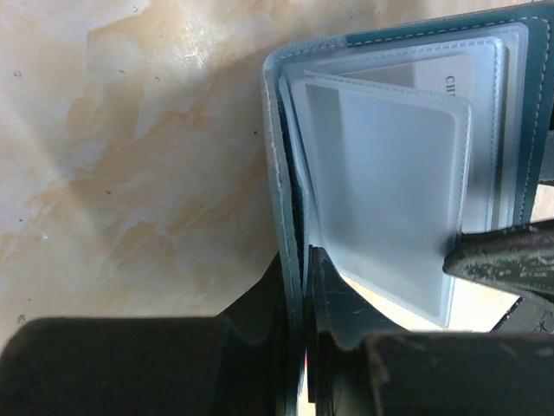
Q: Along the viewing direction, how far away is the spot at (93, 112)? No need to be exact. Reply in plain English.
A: Close to 4 inches.
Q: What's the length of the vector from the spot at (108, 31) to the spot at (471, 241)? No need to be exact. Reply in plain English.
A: Looks like 5 inches.
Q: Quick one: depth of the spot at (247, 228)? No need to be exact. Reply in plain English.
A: 6 inches.
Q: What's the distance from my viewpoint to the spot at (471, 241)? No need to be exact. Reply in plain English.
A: Maybe 4 inches.
